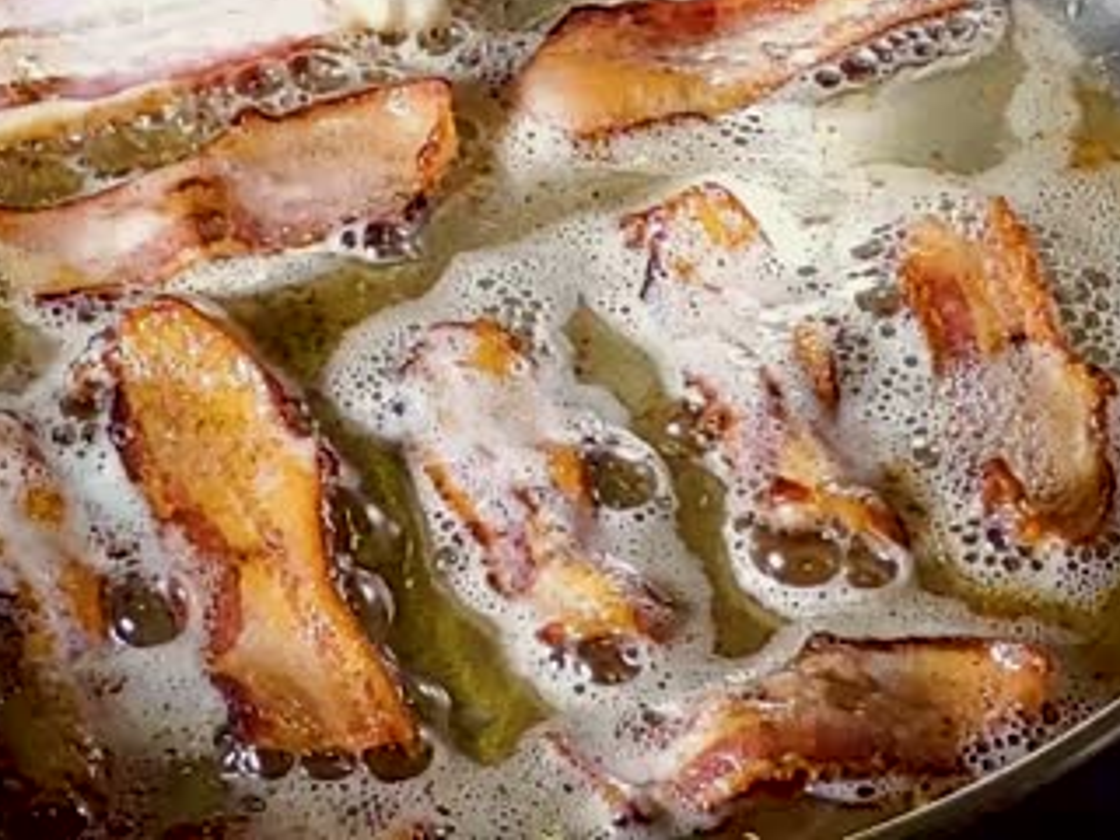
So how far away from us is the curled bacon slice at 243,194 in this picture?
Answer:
90.9 cm
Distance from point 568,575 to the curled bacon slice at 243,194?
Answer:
11.8 cm
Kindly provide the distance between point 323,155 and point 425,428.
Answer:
7.0 cm
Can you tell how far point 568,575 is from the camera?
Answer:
84.3 cm
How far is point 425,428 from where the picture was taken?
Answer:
87.4 cm
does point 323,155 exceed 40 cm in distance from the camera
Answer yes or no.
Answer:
yes
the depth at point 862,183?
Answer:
92.8 cm
